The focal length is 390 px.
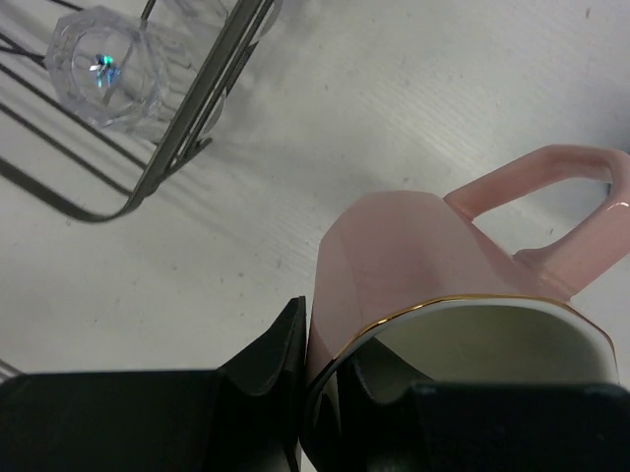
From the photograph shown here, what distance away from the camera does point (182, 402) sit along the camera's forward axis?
32 mm

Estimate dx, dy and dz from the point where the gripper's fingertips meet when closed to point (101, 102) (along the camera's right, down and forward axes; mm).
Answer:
(-92, -77, 13)

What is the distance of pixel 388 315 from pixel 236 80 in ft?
0.655

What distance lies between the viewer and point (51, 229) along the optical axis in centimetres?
28.0

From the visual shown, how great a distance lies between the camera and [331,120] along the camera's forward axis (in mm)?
241

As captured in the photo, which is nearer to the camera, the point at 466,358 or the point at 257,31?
the point at 466,358

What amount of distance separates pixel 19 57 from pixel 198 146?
0.128 meters

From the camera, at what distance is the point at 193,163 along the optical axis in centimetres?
25.6

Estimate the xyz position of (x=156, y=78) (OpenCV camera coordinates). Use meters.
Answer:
(-0.069, -0.067, 0.158)

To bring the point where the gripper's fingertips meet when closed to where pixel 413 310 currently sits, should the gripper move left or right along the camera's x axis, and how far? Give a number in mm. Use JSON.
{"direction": "right", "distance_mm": 22}

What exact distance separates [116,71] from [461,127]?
0.614 ft

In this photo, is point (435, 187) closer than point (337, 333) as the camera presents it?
No

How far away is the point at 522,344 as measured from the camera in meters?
0.126

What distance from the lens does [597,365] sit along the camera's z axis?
106 mm

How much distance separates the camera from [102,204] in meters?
0.271

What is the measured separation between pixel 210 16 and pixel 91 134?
0.112 m

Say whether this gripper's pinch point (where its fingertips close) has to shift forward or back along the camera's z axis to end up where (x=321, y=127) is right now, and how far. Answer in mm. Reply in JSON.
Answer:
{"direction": "forward", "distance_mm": 93}

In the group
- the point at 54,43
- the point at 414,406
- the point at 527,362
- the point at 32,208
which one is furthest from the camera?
the point at 32,208

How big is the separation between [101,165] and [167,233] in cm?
6.3

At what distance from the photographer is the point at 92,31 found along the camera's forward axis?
0.150m

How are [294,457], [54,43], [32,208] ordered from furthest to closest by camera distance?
1. [32,208]
2. [54,43]
3. [294,457]

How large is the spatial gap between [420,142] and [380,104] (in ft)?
0.112

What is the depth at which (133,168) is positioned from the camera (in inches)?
10.29

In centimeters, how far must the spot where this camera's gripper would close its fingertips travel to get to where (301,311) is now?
3.3

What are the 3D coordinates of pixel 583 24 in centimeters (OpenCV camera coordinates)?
(14.6, -12.3, 21.5)

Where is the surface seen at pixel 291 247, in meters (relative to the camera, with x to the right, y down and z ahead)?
(-0.021, 0.004, 0.269)
